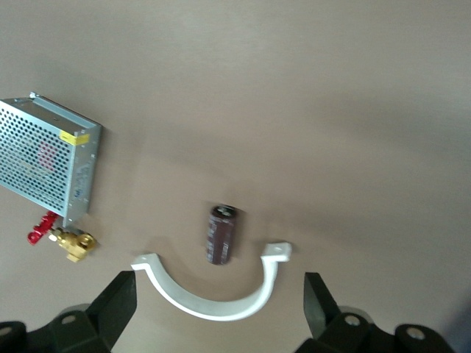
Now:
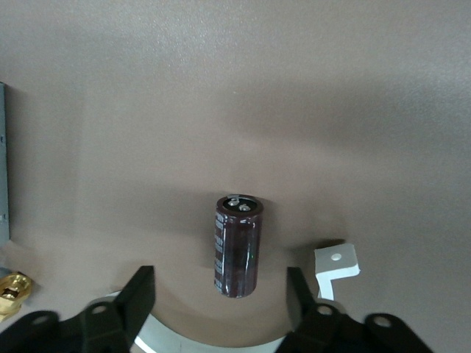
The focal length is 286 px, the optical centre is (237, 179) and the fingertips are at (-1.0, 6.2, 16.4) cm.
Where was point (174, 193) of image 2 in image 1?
[188, 198]
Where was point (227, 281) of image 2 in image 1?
[213, 255]
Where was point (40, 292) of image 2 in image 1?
[99, 248]
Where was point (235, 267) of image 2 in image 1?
[218, 247]
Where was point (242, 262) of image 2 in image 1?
[222, 245]
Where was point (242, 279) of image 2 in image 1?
[221, 255]
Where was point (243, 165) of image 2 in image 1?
[230, 189]
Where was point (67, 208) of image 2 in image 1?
[124, 199]
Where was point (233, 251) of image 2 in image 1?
[218, 238]
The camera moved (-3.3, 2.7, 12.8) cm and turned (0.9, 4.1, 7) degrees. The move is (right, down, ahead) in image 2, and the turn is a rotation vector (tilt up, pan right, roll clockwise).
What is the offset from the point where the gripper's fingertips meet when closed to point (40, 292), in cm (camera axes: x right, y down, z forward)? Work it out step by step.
Same point in image 1: (99, 248)
Lens distortion: small
Without the rotation = (99, 248) rotated by (-0.9, -4.1, -7) degrees = (82, 274)
Shift in x = 82 - 40 = 42 px
Pixels from centre = 82 - 237 = -155 px
Depth = (focal length * move right - pixels from centre * move ahead) / shift = (286 * (-3.3) - (-155) * 12.8) / 42 = (-943.8 - (-1984)) / 42 = 1040.2 / 42 = 24.8 cm
Right of the camera: about -17.4 cm
Down from the camera: about 9.9 cm
From the fingertips = (right, down, depth) - fingertips = (-17.4, 9.9, 24.8) - (-1.0, 6.2, 16.4) = (-16.4, 3.7, 8.4) cm
Between the fingers? no
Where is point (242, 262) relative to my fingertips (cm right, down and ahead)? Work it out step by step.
Same point in image 1: (222, 245)
Lens distortion: small
Without the rotation = (222, 245) rotated by (-0.9, -4.1, -7) degrees = (210, 253)
Shift in x = 210 - 242 = -32 px
Pixels from centre = 210 - 237 = -27 px
Depth = (focal length * move right - pixels from centre * move ahead) / shift = (286 * (-3.3) - (-27) * 12.8) / (-32) = (-943.8 - (-345.6)) / (-32) = -598.2 / (-32) = 18.7 cm
Right of the camera = (x - centre x) * depth / focal length = (242 - 237) * 18.7 / 286 = 0.3 cm
Down from the camera = (y - centre y) * depth / focal length = (262 - 179) * 18.7 / 286 = 5.4 cm
From the fingertips = (right, down, depth) - fingertips = (0.3, 5.4, 18.7) - (-1.0, 6.2, 16.4) = (1.3, -0.8, 2.3) cm
Between the fingers? no
